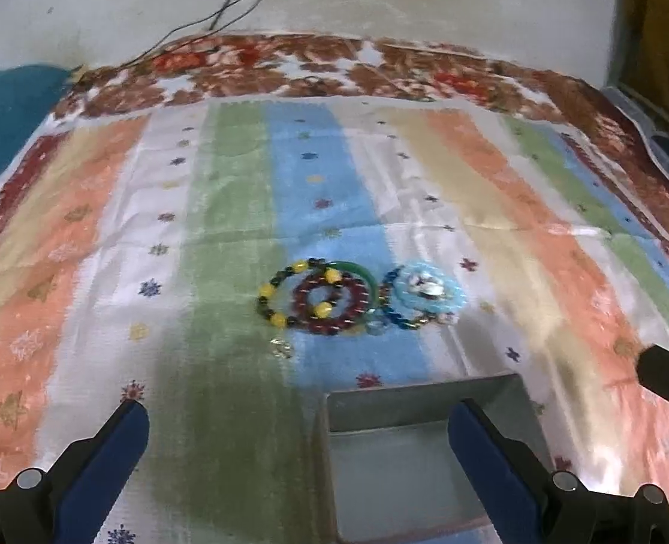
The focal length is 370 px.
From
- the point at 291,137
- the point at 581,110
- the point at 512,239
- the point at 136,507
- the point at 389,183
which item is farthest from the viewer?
the point at 581,110

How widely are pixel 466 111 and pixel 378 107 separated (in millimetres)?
212

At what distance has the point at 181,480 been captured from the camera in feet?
0.667

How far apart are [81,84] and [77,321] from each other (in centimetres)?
75.2

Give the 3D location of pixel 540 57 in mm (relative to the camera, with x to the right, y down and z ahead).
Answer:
(687, -708, 920)

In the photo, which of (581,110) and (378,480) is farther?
(581,110)

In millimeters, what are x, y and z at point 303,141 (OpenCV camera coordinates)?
(-45, -201, 544)

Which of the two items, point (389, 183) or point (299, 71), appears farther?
point (299, 71)

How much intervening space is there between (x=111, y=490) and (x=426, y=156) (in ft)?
1.883

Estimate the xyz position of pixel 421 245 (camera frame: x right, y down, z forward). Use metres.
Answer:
(0.097, -0.030, 0.400)

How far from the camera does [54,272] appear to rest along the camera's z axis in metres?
0.320

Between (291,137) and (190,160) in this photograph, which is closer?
(190,160)

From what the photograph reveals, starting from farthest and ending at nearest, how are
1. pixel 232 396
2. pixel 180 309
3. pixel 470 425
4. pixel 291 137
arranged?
pixel 291 137 → pixel 180 309 → pixel 232 396 → pixel 470 425

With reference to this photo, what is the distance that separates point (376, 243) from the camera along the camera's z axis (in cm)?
39.7

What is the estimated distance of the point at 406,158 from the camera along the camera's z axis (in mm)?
539

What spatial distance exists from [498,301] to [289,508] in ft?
0.916

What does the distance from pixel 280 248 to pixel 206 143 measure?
0.866ft

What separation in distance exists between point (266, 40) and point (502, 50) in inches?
27.78

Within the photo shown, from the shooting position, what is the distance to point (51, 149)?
20.44 inches

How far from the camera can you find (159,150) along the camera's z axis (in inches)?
19.83

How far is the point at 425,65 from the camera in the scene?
0.817 metres

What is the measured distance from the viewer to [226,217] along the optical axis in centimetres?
41.1

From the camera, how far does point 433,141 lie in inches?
23.71
